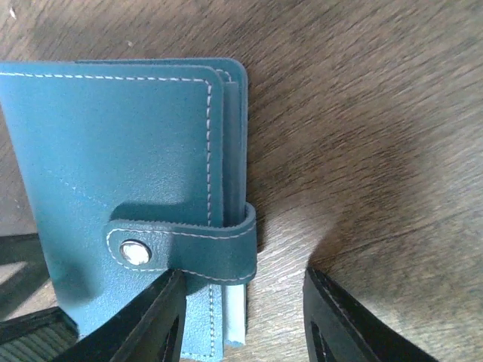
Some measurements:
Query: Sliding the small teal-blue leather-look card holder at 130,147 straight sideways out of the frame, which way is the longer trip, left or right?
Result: right
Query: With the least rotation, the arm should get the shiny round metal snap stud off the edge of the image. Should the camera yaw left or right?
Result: right
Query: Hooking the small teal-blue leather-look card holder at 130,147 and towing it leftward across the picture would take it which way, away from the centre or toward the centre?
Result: away from the centre
